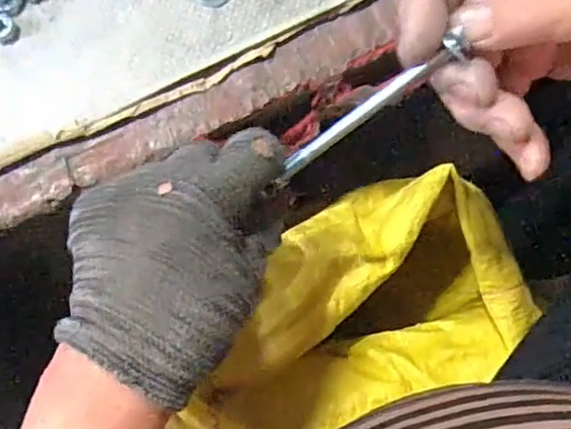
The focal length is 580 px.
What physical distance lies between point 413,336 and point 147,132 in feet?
0.825

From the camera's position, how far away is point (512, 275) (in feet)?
1.379

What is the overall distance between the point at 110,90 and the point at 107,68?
0.043ft

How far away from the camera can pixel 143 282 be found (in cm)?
22.9

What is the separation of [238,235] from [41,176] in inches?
4.80

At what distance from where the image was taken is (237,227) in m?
0.239

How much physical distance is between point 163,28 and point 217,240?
141 mm

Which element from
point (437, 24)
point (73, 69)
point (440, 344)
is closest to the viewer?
point (437, 24)

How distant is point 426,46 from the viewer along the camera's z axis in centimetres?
21.4

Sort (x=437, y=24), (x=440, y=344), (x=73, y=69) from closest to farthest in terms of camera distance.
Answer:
(x=437, y=24), (x=73, y=69), (x=440, y=344)

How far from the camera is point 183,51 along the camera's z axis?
1.007 feet

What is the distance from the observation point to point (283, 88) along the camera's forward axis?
309 millimetres

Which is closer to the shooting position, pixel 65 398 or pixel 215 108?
pixel 65 398

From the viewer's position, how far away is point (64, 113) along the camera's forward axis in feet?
0.960

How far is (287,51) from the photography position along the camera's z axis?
12.29 inches

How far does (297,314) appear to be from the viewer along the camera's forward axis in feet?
1.219

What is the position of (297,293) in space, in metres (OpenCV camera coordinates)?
(0.007, 0.050, 0.374)

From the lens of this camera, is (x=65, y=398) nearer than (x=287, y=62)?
Yes

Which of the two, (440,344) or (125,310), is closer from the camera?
(125,310)

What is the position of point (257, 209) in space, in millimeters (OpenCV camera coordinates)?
(-13, -3, 257)

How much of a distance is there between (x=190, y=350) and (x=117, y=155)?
0.389 feet

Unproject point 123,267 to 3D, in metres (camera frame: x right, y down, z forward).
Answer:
(-0.066, 0.022, 0.233)

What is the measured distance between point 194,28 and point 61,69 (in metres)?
0.075
